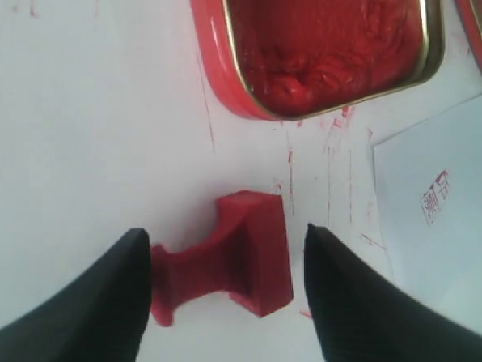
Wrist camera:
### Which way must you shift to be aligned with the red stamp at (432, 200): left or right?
right

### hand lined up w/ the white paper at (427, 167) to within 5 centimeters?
no

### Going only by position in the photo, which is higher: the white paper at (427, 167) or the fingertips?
the white paper at (427, 167)

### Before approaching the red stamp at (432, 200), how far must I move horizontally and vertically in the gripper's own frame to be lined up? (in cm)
right 12.2 centimeters; down 3.9 centimeters

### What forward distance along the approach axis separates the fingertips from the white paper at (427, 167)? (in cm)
around 11.5 centimeters

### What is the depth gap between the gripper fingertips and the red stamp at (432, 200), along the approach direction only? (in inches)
around 4.4 inches

